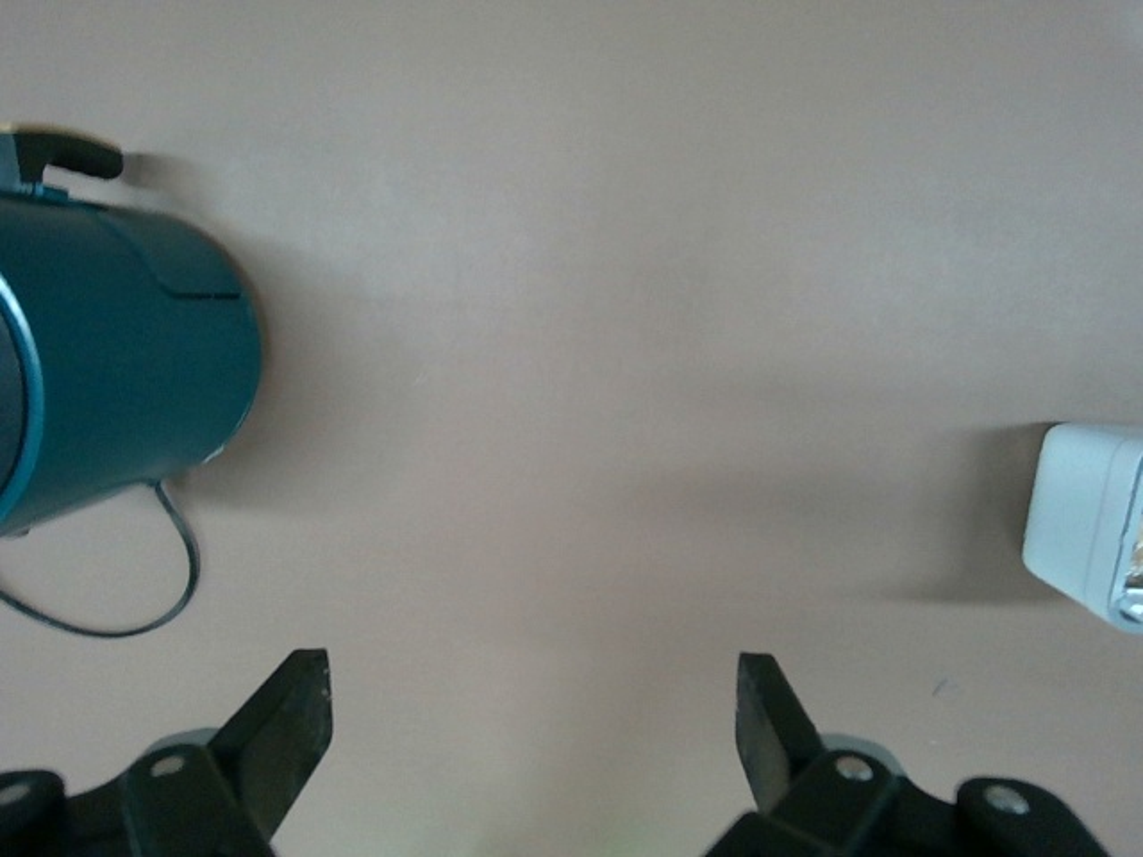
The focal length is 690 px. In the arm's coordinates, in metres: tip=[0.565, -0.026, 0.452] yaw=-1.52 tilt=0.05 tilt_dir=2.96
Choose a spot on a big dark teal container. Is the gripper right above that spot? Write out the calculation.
Big dark teal container: at (129, 331)
Spot straight below the gripper: (571, 437)
Gap right in the picture ≈ -0.275 m
Gap up in the picture ≈ 0.096 m
Picture right, in the arm's axes = (cos(yaw), sin(yaw)) = (cos(-1.52), sin(-1.52)) = (0.051, -0.999)
Picture up, in the arm's axes = (-sin(yaw), cos(yaw)) = (0.999, 0.051)
Move = gap right * picture right + gap up * picture up = -0.275 * (0.051, -0.999) + 0.096 * (0.999, 0.051) = (0.082, 0.280) m
Target = tip + move = (0.565, -0.026) + (0.082, 0.280) = (0.647, 0.254) m
Distance to move = sqrt(0.082^2 + 0.280^2) = 0.292 m
Lined up (within 0.02 m)? 0.292 >= 0.02, so no
